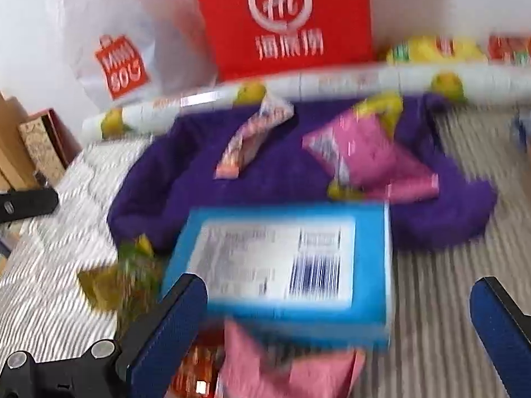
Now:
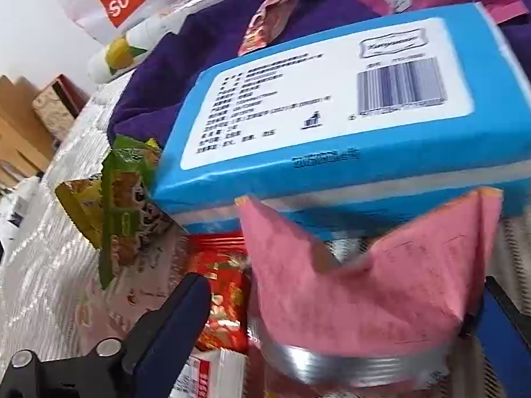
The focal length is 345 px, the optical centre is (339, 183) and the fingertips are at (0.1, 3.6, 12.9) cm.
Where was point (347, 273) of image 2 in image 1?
[273, 376]
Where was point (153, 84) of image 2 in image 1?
[145, 184]
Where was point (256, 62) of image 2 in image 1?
[231, 225]
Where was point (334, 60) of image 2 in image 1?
[281, 243]
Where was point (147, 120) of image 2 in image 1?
[141, 223]
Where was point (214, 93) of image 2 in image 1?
[202, 241]
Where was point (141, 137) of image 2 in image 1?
[137, 236]
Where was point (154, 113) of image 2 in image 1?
[147, 218]
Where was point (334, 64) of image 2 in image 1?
[280, 246]
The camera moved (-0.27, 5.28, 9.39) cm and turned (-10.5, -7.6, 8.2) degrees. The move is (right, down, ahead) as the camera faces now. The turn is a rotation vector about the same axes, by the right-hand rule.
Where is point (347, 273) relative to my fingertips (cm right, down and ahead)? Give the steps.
Same point in image 1: (273, 376)
Lens distortion: too large to triangulate
Depth ~ 9.4 cm
Right of the camera = (x - centre x) * depth / focal length = (347 - 339) * 9.4 / 345 = 0.2 cm
Down from the camera = (y - centre y) * depth / focal length = (273 - 183) * 9.4 / 345 = 2.5 cm
From the fingertips = (right, down, depth) - fingertips = (0.2, 2.5, 9.4) - (0.1, 3.6, 12.9) = (0.1, -1.1, -3.5) cm
If I closed now, would that point be between the fingertips? no
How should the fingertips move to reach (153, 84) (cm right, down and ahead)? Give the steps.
Same point in image 1: (145, 184)
Lens distortion: too large to triangulate
Depth ~ 27.2 cm
Right of the camera ~ -17.0 cm
Down from the camera ~ -9.1 cm
From the fingertips = (right, down, depth) - fingertips = (-17.0, -9.1, 27.2) - (0.1, 3.6, 12.9) = (-17.1, -12.7, 14.3) cm
If I closed now, would that point be between the fingertips? no
